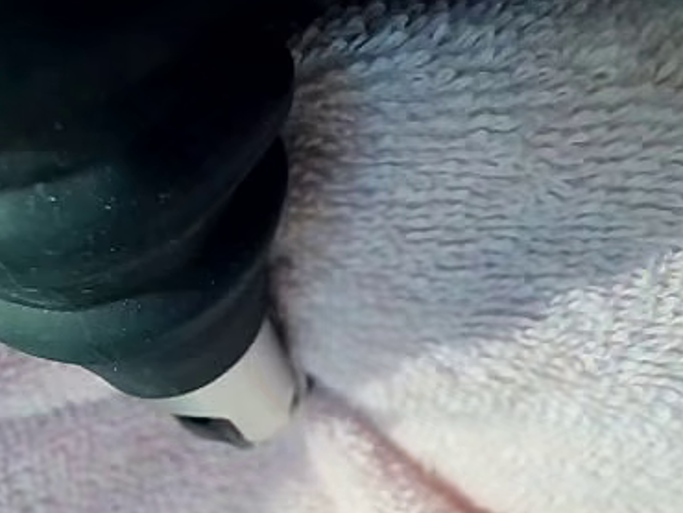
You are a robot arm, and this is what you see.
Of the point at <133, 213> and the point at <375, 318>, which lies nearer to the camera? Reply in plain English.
Comparing the point at <133, 213> with the point at <375, 318>, the nearer to the camera is the point at <133, 213>.
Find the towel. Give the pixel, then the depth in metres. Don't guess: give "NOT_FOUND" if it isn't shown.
<586, 286>, 0.07 m
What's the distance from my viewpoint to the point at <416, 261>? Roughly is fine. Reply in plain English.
The camera sees the point at <416, 261> at a depth of 0.07 m.
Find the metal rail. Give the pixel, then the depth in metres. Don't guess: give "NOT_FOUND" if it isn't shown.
NOT_FOUND
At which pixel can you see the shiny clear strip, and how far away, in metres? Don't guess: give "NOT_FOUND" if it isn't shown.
NOT_FOUND
